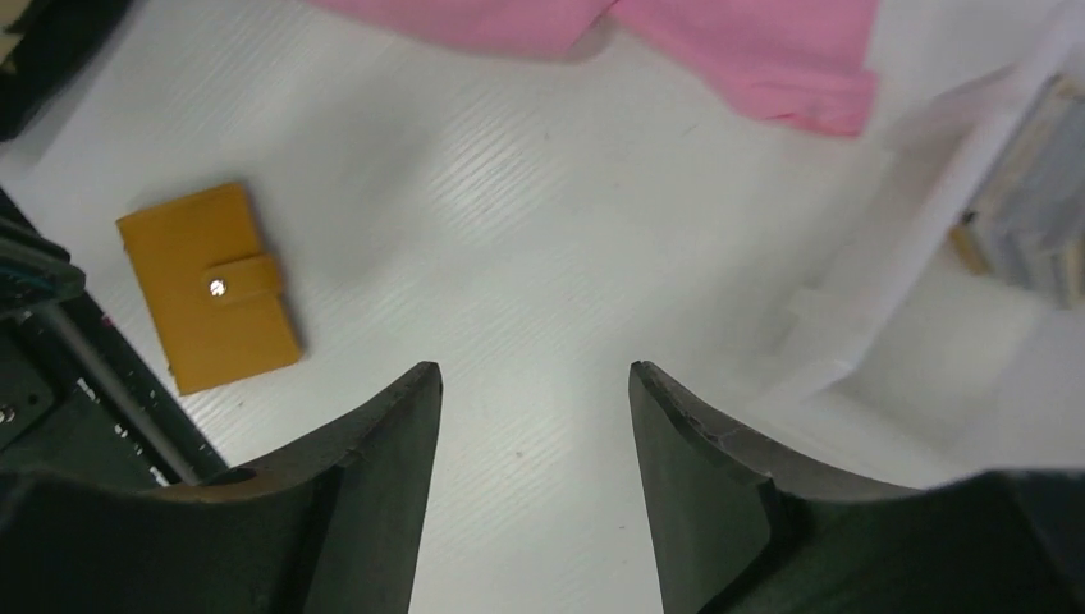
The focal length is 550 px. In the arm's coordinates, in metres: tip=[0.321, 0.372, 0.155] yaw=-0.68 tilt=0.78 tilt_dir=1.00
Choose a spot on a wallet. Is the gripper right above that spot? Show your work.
Wallet: pixel (205, 267)
Going straight down, the gripper lands at: (566, 310)
Offset right in the picture ≈ -0.196 m
Offset up in the picture ≈ 0.021 m
Picture right, in the arm's axes = (cos(yaw), sin(yaw)) = (cos(-0.68), sin(-0.68)) = (0.778, -0.629)
Picture up, in the arm's axes = (-sin(yaw), cos(yaw)) = (0.629, 0.778)
Move = offset right × picture right + offset up × picture up = -0.196 × (0.778, -0.629) + 0.021 × (0.629, 0.778) = (-0.139, 0.140) m
Target = tip + move = (0.321, 0.372) + (-0.139, 0.140) = (0.182, 0.512) m
Distance to move = √((-0.139)² + 0.140²) = 0.197 m
Lined up (within 0.02 m)? 0.197 ≥ 0.02, so no
